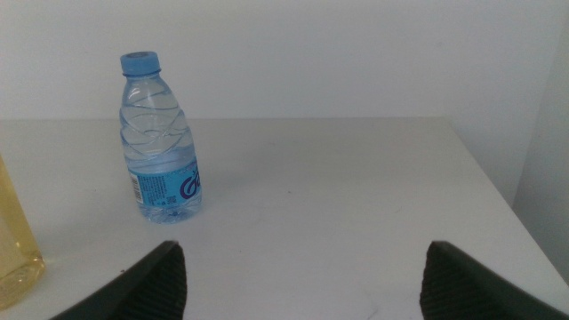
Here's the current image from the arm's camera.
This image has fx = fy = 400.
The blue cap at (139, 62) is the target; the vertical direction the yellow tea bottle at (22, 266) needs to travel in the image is up.
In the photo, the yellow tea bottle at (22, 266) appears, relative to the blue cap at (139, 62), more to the left.
